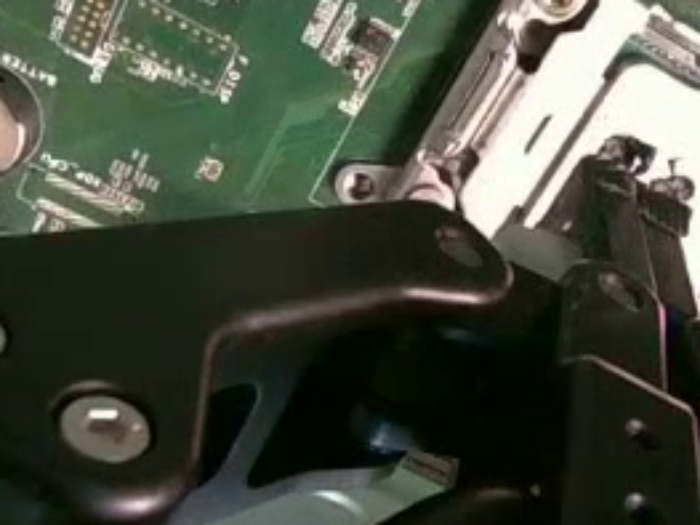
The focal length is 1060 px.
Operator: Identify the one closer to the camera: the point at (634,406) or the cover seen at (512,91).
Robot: It's the point at (634,406).
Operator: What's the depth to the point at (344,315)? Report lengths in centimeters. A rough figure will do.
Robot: Maybe 10 centimeters.
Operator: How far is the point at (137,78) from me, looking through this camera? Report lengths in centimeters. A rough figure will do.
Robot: Around 20 centimeters.
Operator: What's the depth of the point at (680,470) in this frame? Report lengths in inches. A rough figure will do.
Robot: Looks like 3 inches.
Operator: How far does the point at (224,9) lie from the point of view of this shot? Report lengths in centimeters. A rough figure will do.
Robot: Roughly 19 centimeters from the viewpoint.
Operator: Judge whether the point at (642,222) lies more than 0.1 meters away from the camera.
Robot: yes
